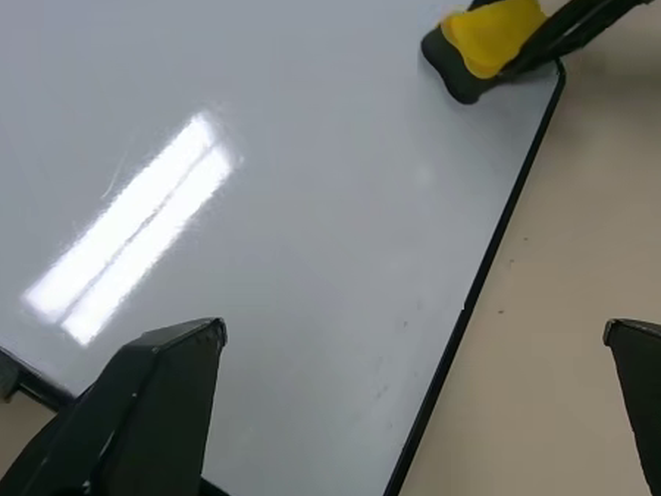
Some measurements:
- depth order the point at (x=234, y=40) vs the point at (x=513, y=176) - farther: The point at (x=513, y=176)
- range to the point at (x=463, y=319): 0.194 metres
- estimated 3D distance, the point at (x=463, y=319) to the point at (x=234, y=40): 0.119 metres
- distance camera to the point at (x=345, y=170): 0.194 metres
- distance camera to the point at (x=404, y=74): 0.229 metres
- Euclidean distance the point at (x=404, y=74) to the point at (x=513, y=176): 0.060 metres
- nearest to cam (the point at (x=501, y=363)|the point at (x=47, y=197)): The point at (x=47, y=197)
